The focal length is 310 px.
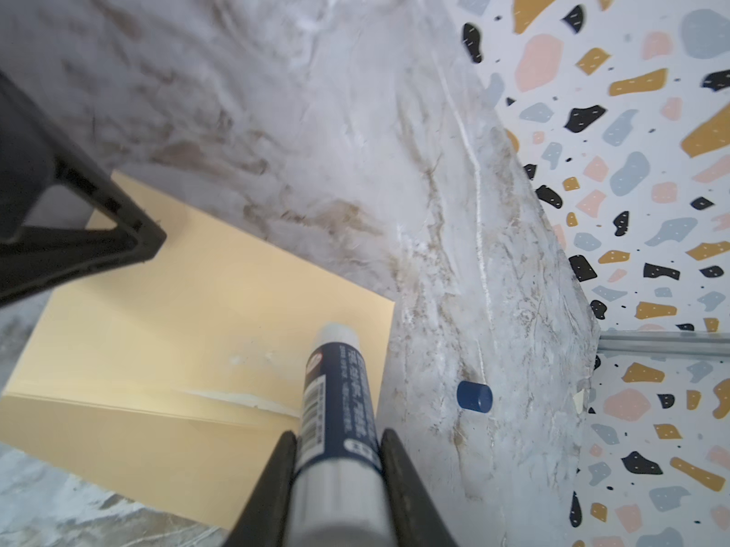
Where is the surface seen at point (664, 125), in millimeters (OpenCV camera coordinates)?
(363, -169, 407)

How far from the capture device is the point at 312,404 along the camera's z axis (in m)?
0.096

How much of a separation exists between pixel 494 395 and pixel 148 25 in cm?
43.6

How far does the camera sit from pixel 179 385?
16.6 centimetres

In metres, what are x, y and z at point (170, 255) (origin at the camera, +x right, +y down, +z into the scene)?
(-0.114, -0.010, 0.170)

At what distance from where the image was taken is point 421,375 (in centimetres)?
29.5

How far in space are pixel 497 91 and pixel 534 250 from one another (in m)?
0.225

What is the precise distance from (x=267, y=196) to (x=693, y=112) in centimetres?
49.5

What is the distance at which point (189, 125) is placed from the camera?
18.6 cm

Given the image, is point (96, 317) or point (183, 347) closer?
point (96, 317)

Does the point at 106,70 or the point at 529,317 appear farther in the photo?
the point at 529,317

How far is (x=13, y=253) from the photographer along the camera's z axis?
9.6 cm

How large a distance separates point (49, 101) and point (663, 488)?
760mm

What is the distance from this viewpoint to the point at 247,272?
19.8 centimetres

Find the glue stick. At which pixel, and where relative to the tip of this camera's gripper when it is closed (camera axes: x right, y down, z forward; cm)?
(335, 403), offset (0.0, -1.3, -0.2)

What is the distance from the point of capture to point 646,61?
378 millimetres

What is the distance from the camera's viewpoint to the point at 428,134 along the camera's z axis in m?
0.346

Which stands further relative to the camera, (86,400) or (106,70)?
(106,70)
